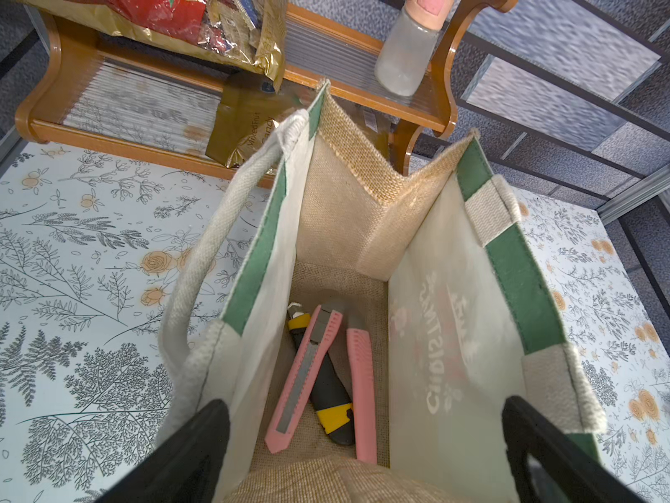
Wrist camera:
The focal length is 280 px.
**What is the Euclidean distance between the spot at (665,47) and the spot at (457,309)? [centimetres]**
61.6 cm.

**Which lies at a shorter distance from the camera: the spot at (448,243) or the spot at (665,47)?**
The spot at (448,243).

**Is the spot at (190,159) or is the spot at (93,464) the farther one from the camera?**
The spot at (190,159).

**depth from camera for the spot at (457,309)
[centimetres]**
21.7 cm.

